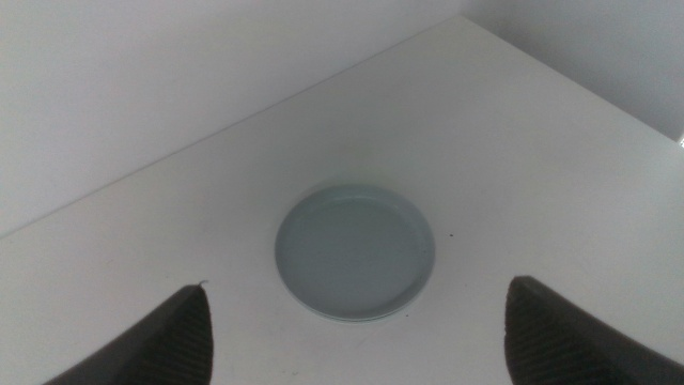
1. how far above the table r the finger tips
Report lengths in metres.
0.390 m
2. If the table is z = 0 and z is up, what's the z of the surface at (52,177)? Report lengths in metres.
0.059 m
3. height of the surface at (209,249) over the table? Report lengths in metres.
0.000 m
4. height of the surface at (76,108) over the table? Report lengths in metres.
0.135 m
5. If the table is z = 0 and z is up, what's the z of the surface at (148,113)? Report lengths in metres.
0.085 m
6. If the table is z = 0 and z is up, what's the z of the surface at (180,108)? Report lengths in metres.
0.072 m
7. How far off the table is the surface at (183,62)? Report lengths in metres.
0.134 m
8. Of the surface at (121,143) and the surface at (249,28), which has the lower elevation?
the surface at (121,143)
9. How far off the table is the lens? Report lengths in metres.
0.503 m
